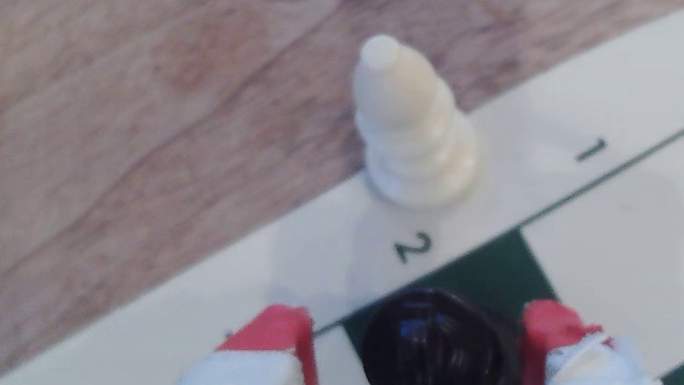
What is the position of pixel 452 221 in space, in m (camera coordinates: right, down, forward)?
(0.020, 0.005, 0.153)

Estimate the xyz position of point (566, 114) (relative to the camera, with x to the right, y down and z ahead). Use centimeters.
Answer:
(4.2, -1.5, 15.4)

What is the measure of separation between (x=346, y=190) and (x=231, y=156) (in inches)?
1.02

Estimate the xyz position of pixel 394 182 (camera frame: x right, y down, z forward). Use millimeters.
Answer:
(9, -2, 149)

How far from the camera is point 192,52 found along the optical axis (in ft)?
0.584

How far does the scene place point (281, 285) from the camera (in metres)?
0.157

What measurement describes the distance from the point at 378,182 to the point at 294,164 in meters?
0.020

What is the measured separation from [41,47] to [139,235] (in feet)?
0.195

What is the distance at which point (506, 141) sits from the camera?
0.509ft

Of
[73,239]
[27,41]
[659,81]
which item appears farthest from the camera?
[27,41]

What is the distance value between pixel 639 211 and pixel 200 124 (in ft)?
0.296

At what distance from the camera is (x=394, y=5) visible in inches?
6.69

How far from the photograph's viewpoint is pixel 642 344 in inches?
5.44

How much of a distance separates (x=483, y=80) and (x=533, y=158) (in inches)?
0.76

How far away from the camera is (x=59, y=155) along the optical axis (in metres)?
0.179

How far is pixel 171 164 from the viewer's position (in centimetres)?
17.1

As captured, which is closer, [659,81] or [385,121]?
[385,121]

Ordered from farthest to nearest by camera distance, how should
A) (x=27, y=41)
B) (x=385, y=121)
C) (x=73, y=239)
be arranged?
(x=27, y=41)
(x=73, y=239)
(x=385, y=121)

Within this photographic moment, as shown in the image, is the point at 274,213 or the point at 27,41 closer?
the point at 274,213

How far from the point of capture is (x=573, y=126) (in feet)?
0.502

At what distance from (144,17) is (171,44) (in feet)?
0.037

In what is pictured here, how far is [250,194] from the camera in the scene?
0.165m
